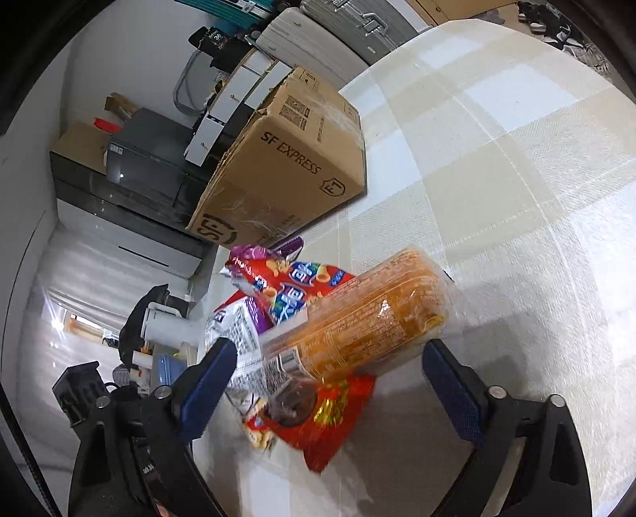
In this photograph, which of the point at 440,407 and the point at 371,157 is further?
the point at 371,157

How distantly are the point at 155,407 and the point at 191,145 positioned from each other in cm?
210.4

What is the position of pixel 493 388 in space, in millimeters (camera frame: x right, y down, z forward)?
(58, 40, 65)

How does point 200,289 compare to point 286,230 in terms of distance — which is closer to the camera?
point 286,230

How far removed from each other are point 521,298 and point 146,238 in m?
3.722

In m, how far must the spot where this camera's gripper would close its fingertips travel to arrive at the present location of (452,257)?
0.091

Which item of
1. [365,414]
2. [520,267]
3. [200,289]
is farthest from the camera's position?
[200,289]

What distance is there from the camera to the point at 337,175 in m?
0.194

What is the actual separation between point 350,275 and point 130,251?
4.011 metres

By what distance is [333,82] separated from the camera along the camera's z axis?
47.01 inches

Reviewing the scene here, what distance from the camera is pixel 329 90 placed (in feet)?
0.821

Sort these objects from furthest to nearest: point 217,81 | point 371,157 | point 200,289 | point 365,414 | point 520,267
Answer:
1. point 200,289
2. point 217,81
3. point 371,157
4. point 365,414
5. point 520,267

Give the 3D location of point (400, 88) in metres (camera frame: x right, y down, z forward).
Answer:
(0.093, -0.244, 0.238)

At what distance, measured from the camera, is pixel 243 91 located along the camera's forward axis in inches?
47.69

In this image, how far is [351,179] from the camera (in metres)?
0.201

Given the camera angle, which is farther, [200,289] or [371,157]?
[200,289]

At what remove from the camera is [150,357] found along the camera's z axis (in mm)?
1124

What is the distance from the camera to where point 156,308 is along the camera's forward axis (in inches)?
38.95

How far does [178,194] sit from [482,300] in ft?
8.648

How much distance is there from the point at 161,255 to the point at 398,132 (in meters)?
3.763

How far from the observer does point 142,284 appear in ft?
9.803

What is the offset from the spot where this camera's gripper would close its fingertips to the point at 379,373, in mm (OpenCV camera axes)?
(32, 27, 18)

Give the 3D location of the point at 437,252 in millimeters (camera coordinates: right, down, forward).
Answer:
(71, -15, 149)

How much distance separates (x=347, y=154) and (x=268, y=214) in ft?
0.328

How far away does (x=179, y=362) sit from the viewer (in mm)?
739

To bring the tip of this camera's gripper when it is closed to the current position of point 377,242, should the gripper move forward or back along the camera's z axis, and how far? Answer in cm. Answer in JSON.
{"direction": "forward", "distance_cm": 6.1}

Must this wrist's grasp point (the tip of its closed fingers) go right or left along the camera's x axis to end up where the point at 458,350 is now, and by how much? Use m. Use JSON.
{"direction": "right", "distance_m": 0.071}
